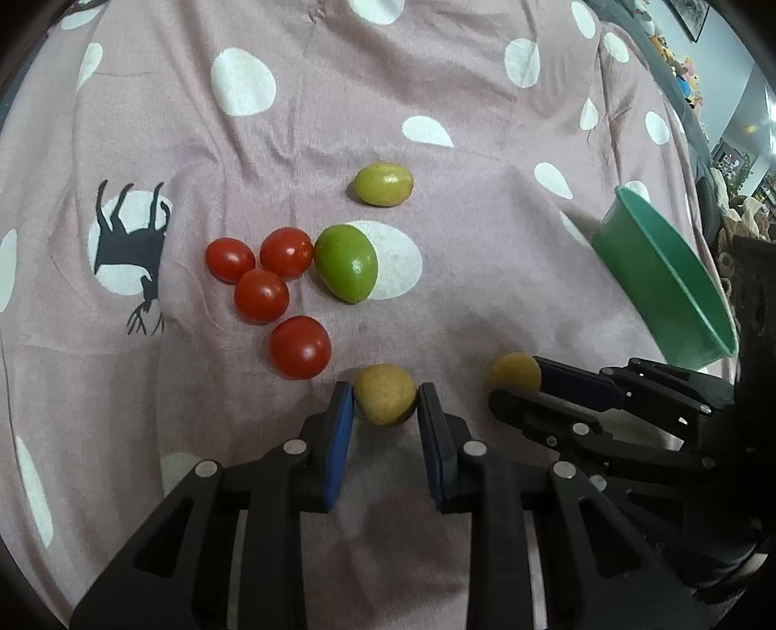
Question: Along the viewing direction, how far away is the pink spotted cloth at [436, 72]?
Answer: 23.2 centimeters.

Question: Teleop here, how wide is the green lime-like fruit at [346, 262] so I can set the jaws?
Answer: 3.2 centimeters.

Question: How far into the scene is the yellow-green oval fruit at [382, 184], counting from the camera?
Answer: 20.4 centimeters.

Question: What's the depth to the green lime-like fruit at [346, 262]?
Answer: 15.0 centimeters.

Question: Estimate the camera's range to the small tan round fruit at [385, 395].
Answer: 11.2 centimeters.

